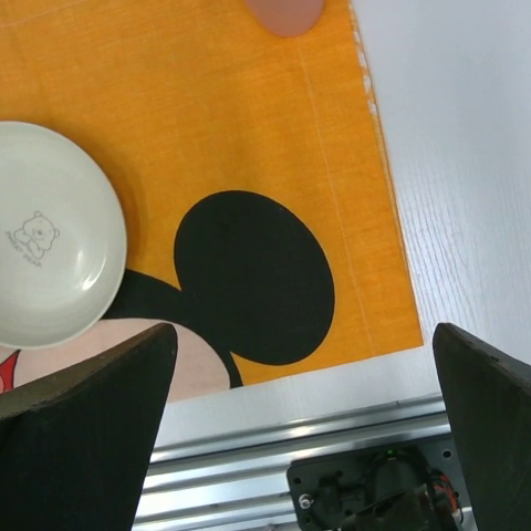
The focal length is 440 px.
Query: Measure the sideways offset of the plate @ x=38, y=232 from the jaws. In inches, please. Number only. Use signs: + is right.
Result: -9.8
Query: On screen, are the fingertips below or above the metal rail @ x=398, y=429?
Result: above
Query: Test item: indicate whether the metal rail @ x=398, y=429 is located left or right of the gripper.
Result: right
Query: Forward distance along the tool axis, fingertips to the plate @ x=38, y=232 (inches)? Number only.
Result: 7.9
